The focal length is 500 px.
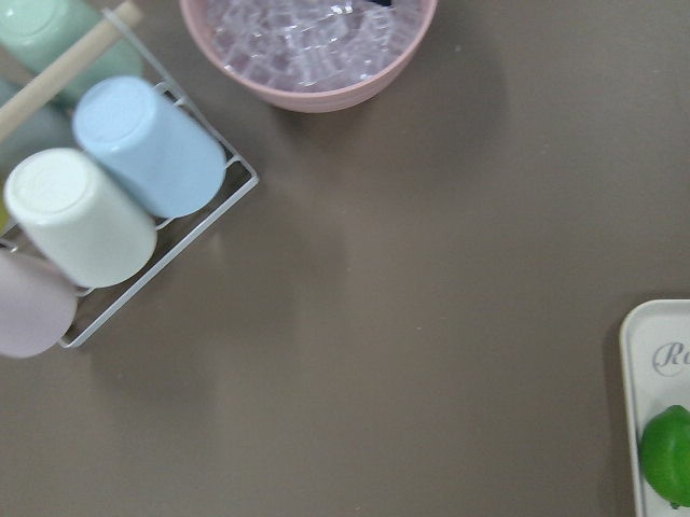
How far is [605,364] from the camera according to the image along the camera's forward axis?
41.8 centimetres

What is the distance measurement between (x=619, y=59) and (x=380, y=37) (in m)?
0.235

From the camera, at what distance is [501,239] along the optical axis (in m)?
0.439

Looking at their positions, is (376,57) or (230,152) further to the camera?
(230,152)

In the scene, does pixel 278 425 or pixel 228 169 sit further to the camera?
pixel 228 169

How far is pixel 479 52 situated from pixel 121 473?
0.491m

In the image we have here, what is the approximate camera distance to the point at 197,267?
17.64 inches

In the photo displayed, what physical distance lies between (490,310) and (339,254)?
0.455 ft

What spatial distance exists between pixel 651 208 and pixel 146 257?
16.58 inches

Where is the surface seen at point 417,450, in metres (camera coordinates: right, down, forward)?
(0.060, 0.156, 0.414)

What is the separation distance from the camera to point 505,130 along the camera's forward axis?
45.4 centimetres

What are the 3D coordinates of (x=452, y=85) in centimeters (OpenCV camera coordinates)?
(9.9, -16.3, 46.4)

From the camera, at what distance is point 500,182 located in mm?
447

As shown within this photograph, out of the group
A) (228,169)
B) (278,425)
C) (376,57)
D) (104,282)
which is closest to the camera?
(104,282)

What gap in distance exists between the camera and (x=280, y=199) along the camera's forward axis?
45.4 cm

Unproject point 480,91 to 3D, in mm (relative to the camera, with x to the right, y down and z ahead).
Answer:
(124, -157, 462)

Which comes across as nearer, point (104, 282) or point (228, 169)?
point (104, 282)

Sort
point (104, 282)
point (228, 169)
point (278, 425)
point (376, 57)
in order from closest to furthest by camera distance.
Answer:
point (104, 282) → point (376, 57) → point (278, 425) → point (228, 169)

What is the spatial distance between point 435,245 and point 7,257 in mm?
320

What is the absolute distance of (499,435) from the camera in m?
0.413

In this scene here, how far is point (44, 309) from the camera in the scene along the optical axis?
1.115ft

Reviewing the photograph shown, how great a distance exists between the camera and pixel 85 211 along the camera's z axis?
30.1 centimetres

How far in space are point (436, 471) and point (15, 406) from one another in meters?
0.366
